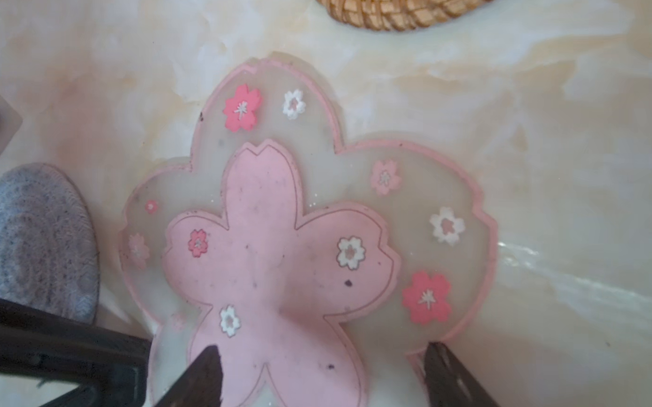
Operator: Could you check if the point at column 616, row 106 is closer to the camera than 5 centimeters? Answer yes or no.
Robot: No.
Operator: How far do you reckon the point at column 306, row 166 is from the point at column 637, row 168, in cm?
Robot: 9.3 centimeters.
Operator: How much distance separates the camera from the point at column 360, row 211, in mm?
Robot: 108 millimeters.
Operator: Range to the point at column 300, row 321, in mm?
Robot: 116 millimeters.
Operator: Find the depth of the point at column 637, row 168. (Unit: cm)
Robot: 8.2 centimeters.
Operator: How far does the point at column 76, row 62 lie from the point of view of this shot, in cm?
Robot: 16.3 centimeters.
